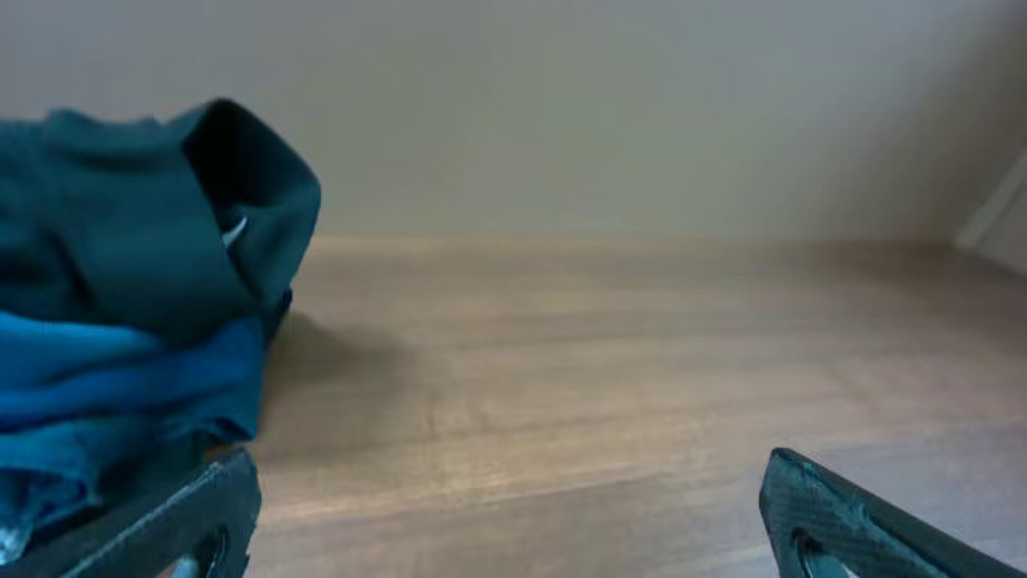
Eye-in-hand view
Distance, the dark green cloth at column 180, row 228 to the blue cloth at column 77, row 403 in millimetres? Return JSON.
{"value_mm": 90}
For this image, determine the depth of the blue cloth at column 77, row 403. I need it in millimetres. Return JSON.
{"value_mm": 229}
